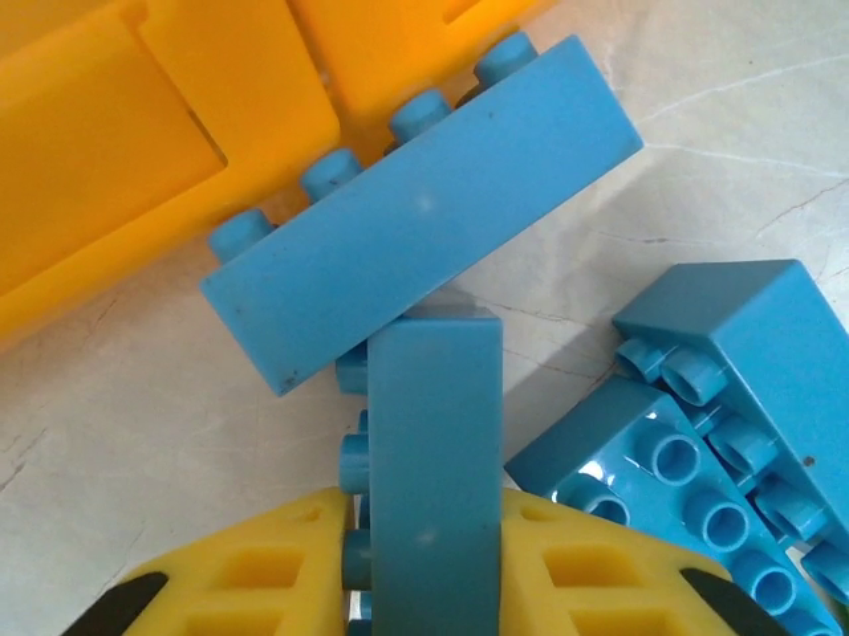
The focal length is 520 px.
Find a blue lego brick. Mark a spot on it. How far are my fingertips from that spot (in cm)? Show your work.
Where the fingertips would meet: pixel (421, 516), depth ~ 9.3 cm
Blue lego brick: pixel (484, 168), depth ~ 7.2 cm
Ahead = object depth - fingertip depth = 7.2 - 9.3 = -2.1 cm
Right of the fingertips ~ 0.9 cm
Down from the fingertips ~ -5.6 cm
Total distance = sqrt(ahead**2 + right**2 + down**2) = sqrt((-2.1)**2 + 0.9**2 + (-5.6)**2) = 6.0 cm
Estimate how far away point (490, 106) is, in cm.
7.1
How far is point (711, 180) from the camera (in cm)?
11.0
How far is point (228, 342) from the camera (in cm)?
10.1
